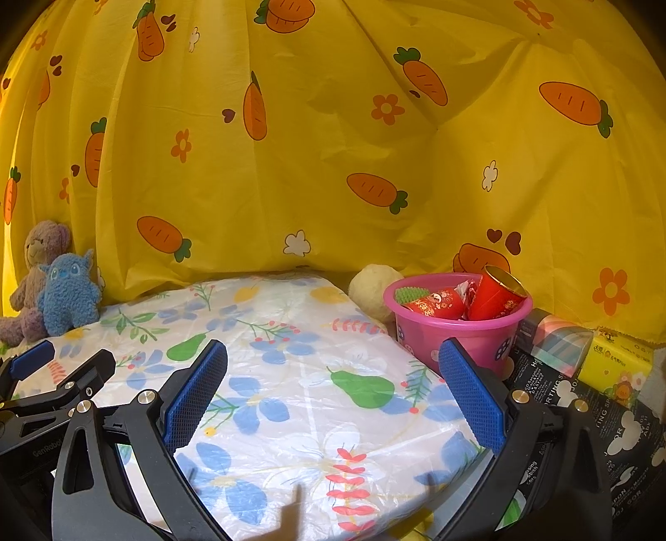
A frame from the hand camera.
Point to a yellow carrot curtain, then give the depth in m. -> <333, 145>, 0.59 metres
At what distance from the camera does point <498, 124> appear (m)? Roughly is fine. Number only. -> 0.40
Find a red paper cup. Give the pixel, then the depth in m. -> <497, 293>, 0.30 metres
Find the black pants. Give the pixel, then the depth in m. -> not in frame
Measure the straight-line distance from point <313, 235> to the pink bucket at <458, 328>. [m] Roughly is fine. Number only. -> 0.40
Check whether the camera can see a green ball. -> no
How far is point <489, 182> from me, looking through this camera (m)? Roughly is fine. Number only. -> 0.46
